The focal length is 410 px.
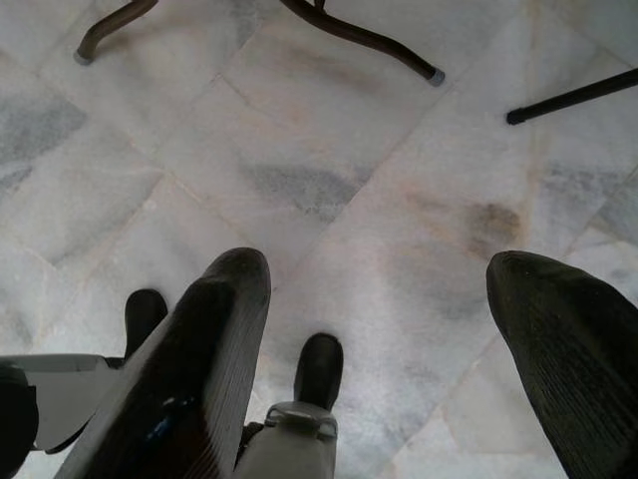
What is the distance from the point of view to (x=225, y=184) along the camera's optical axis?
2.247 ft

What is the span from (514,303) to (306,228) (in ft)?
1.924

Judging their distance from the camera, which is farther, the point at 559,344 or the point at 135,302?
the point at 135,302

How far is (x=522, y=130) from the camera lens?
668mm

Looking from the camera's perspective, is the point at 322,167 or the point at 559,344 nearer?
the point at 559,344

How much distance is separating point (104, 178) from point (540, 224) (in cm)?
74.4

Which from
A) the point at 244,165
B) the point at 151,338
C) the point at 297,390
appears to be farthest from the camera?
the point at 244,165

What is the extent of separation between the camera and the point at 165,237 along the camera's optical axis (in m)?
0.683

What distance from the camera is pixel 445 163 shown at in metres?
0.667

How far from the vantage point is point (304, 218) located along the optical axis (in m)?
0.671

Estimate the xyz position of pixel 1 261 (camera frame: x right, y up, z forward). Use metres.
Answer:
(-0.554, -0.042, 0.700)

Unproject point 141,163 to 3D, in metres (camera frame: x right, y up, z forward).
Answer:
(-0.310, 0.130, 0.699)

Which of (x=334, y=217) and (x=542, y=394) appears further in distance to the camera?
(x=334, y=217)

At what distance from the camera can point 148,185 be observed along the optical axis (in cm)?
69.4

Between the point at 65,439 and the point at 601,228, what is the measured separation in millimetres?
794

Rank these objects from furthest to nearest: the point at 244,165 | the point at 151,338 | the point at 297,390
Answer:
the point at 244,165
the point at 297,390
the point at 151,338

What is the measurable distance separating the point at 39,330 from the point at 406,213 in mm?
650

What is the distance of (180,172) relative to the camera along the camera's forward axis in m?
0.692

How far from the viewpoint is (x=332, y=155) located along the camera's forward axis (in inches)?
26.70

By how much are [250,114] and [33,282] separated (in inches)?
18.65

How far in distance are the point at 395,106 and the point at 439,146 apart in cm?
10.0

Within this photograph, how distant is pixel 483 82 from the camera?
67.7 cm

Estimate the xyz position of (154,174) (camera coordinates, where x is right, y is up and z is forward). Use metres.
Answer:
(-0.285, 0.110, 0.695)
